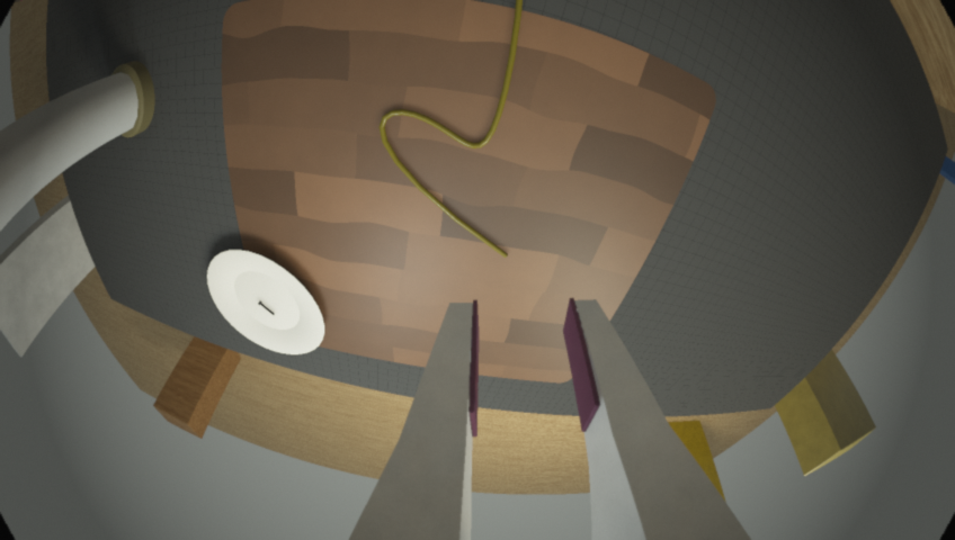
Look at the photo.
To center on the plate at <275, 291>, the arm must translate left.
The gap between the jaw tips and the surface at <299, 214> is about 11.3 inches.
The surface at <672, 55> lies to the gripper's right.
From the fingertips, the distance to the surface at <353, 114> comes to 9.2 inches.
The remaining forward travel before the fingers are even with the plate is 7.5 inches.
